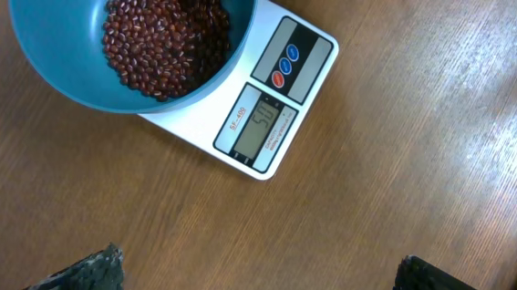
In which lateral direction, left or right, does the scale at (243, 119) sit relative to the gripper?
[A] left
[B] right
A
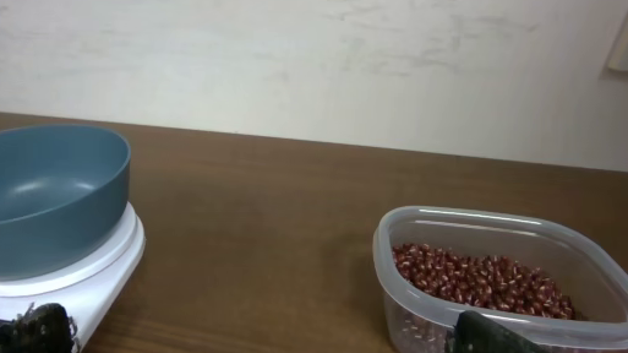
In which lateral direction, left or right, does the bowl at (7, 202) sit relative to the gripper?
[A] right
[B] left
B
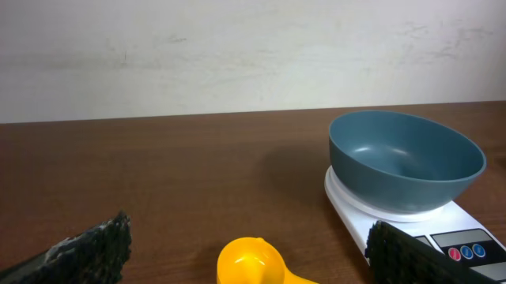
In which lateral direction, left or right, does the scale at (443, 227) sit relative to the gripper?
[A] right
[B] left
A
